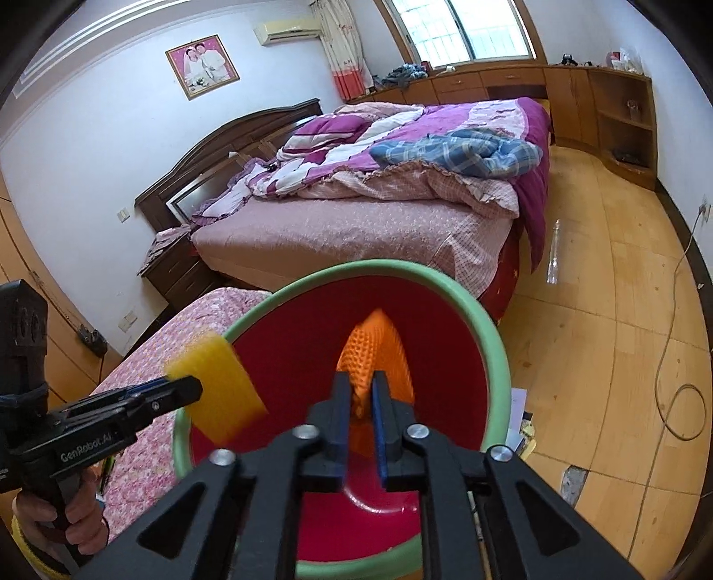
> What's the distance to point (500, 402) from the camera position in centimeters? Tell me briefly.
12.1 centimeters.
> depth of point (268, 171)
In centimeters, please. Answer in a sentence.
It's roughly 172.5 centimeters from the lens.
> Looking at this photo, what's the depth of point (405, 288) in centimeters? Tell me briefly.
Around 21.5 centimeters.
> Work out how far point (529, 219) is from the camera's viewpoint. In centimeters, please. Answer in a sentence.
It's 53.4 centimeters away.
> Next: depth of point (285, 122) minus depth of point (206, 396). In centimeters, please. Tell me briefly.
200.9 centimeters.
